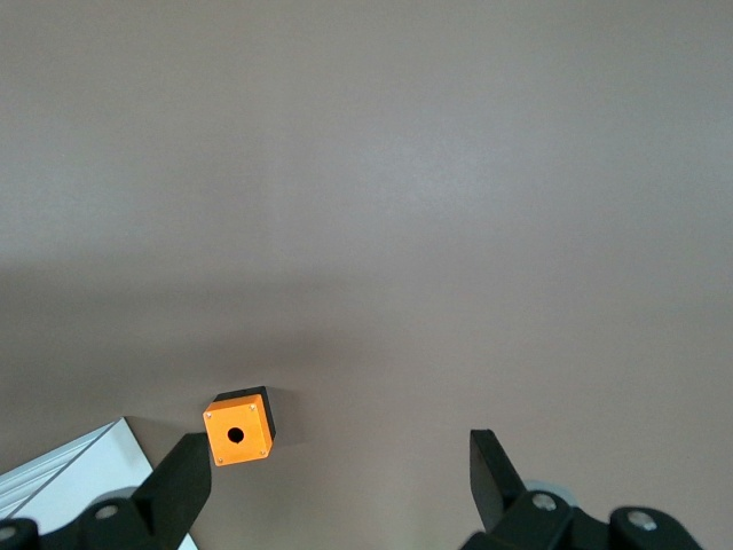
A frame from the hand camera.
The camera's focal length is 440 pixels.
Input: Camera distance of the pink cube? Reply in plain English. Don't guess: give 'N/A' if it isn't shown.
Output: N/A
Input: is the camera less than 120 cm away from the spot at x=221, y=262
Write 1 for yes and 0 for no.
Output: 1
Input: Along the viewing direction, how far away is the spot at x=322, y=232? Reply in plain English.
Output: Roughly 61.1 cm.
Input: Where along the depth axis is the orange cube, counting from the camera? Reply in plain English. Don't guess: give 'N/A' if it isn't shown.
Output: The camera is 60.1 cm from the orange cube.
